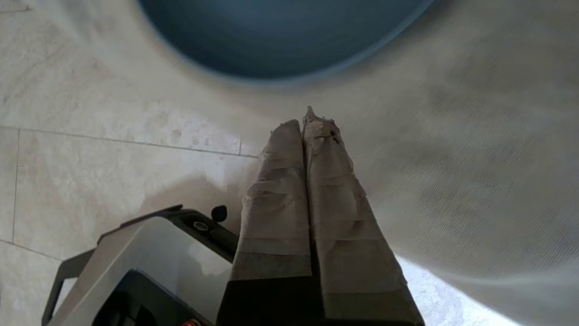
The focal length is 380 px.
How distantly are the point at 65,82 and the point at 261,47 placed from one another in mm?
976

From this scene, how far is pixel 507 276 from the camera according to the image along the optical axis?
174 millimetres

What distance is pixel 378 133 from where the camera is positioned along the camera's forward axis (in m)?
0.187

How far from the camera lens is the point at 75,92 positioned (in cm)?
95.9

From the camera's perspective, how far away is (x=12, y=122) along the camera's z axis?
107.5 cm

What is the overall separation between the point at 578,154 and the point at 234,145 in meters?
0.665

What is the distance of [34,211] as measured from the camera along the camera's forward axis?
3.457 ft

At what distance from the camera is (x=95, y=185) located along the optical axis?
952mm

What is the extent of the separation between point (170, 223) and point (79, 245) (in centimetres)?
60.7

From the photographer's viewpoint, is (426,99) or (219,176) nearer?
(426,99)

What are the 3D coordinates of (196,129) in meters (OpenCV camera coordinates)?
(-0.200, -0.073, 0.809)

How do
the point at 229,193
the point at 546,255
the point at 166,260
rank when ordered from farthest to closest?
the point at 229,193 > the point at 166,260 > the point at 546,255

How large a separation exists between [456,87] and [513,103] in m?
0.022

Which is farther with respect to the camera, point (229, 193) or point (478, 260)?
point (229, 193)

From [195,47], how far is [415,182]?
136 mm

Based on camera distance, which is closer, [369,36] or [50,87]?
[369,36]

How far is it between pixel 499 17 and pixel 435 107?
0.139ft

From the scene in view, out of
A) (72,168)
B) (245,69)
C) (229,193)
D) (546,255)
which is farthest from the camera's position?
(72,168)

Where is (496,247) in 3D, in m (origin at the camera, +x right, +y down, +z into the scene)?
(0.090, 0.037, 0.171)

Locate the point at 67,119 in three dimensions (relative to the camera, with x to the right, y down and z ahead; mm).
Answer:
(-594, -117, 981)

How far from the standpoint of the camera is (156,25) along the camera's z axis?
20.9 cm

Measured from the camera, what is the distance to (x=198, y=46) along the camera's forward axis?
0.209 m

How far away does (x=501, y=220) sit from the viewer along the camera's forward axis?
0.167 meters
